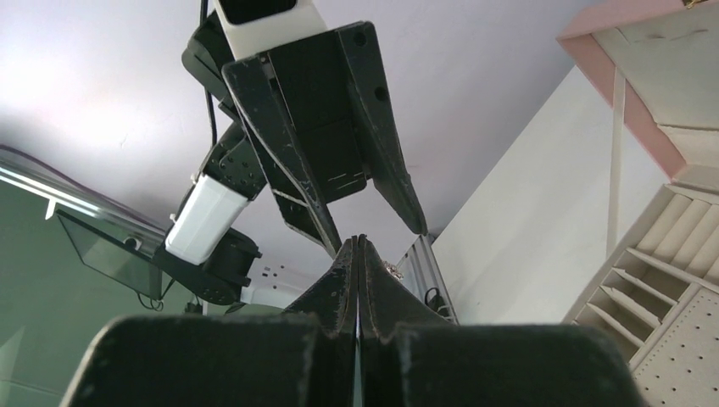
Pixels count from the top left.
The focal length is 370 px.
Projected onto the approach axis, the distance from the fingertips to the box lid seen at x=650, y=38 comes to 14.1 centimeters.
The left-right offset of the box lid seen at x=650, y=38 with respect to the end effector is 18.2 centimeters right.
